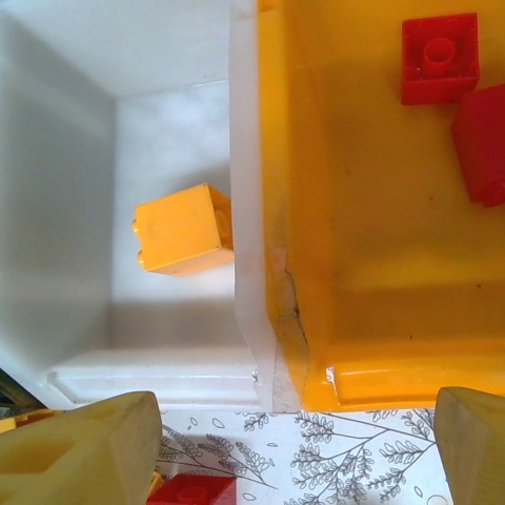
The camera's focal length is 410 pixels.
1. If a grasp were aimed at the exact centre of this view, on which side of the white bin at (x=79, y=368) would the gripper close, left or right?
right
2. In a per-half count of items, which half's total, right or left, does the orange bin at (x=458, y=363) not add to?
left
